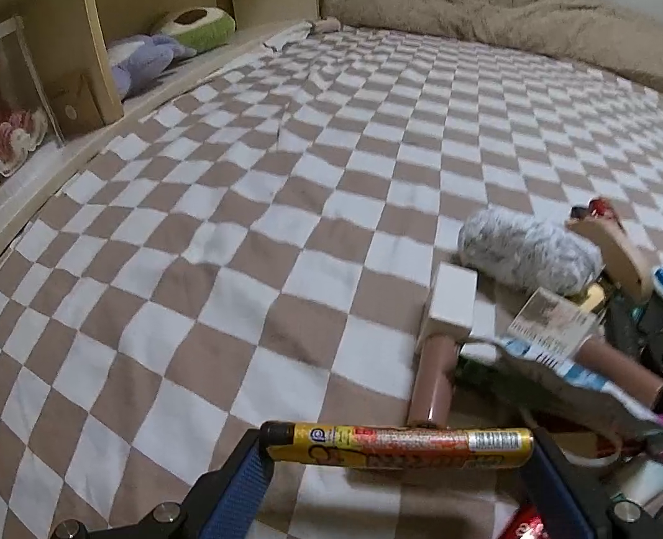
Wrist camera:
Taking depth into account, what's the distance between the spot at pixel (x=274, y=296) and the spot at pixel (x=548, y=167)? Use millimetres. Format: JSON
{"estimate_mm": 307}
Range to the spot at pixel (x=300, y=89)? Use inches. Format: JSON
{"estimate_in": 18.2}
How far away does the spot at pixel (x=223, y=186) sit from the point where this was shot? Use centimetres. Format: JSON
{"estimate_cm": 29.5}
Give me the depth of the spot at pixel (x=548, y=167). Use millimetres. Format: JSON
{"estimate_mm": 337}
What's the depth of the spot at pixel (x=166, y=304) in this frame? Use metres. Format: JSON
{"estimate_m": 0.206}
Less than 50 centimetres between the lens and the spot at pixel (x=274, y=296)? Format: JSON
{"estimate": true}
